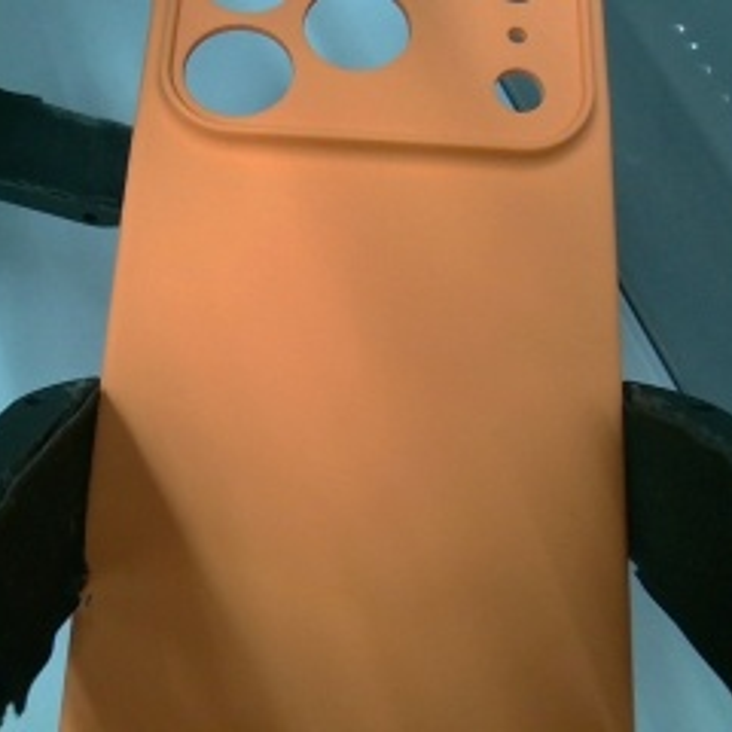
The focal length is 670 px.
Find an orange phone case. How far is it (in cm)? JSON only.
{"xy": [358, 520], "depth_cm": 7.9}
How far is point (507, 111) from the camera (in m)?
0.087
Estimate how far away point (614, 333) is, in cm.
8.3
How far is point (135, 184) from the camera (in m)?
0.087
